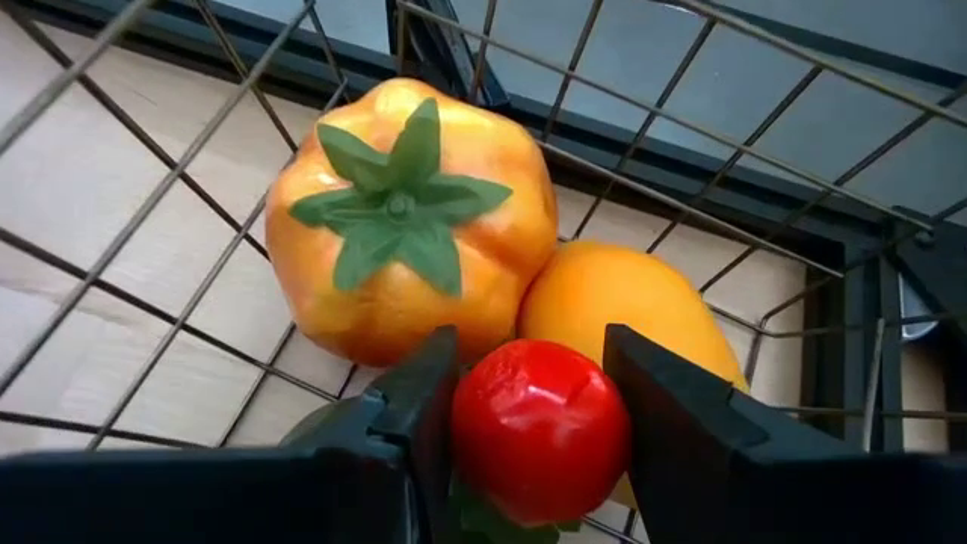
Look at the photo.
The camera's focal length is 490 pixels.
From the camera's point of view, which is nearer: the small red tomato or the orange pepper? small red tomato
Tell me how wide the orange pepper is. [centimetres] Just the number. 7.0
I'd like to know the width of the small red tomato. [centimetres] Just the number. 3.2
